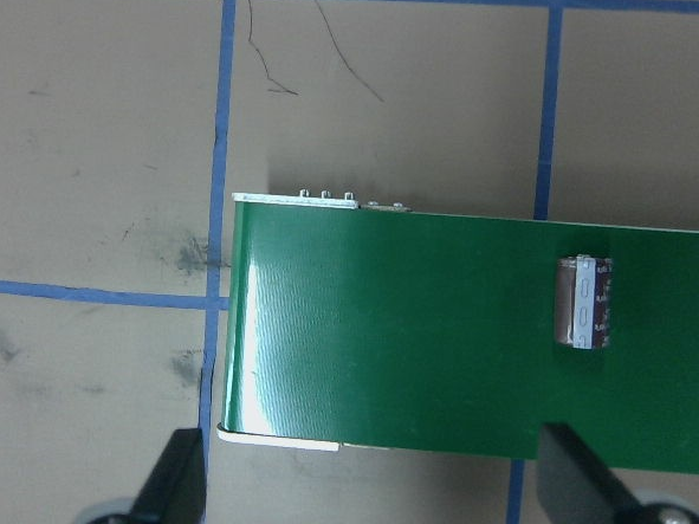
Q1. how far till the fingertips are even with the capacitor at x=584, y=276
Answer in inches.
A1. Approx. 6.6 inches.

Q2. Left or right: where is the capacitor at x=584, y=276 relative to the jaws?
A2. Right.

